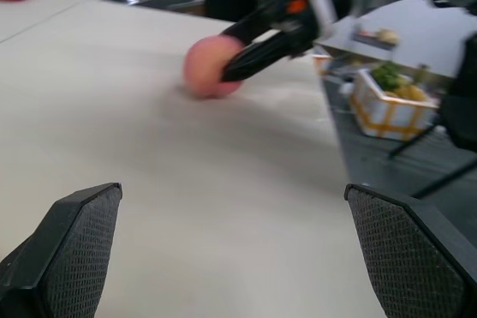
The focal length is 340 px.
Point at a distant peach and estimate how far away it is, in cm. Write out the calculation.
Position in the image: (210, 66)
Edge pixels: (210, 97), (213, 35)
Size in the image = sqrt((213 - 210)^2 + (97 - 35)^2) = 62 px
Actual size: about 5.9 cm
Distance from the camera = focal length * actual size / size in the image = 340 * 5.9 / 62 = 32.4 cm
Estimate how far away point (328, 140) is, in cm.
31.2
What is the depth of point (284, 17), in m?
0.29
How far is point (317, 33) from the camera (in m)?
0.29
